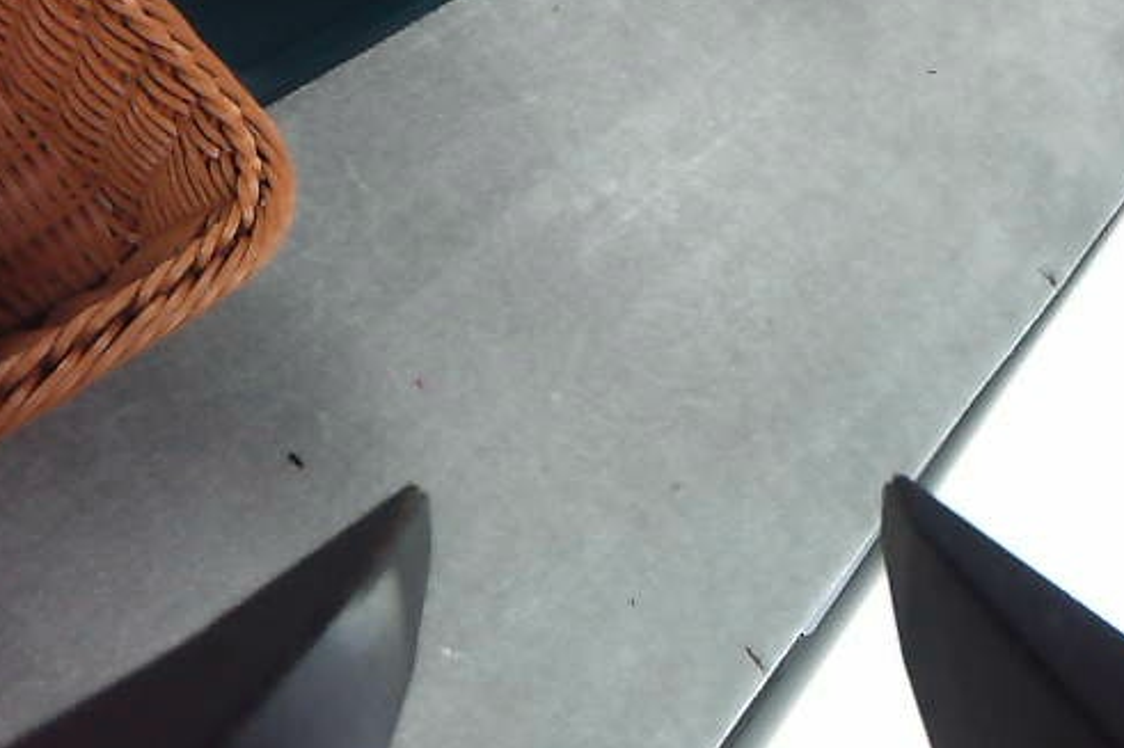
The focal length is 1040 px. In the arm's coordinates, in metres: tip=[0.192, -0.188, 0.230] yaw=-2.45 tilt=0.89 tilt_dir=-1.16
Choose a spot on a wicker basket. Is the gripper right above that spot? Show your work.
Wicker basket: pixel (101, 179)
Going straight down, the gripper lands at: (424, 689)
Error right in the image ≈ -0.110 m
Error up in the image ≈ 0.132 m
Image right, in the arm's axes = (cos(yaw), sin(yaw)) = (cos(-2.45), sin(-2.45)) = (-0.770, -0.638)
Image up, in the arm's axes = (-sin(yaw), cos(yaw)) = (0.638, -0.770)
Move = error right × image right + error up × image up = -0.110 × (-0.770, -0.638) + 0.132 × (0.638, -0.770) = (0.169, -0.031) m
Target = tip + move = (0.192, -0.188) + (0.169, -0.031) = (0.361, -0.219) m
Length of the move = √(0.169² + (-0.031)²) = 0.172 m
Lined up (within 0.02 m)? 0.172 ≥ 0.02, so no
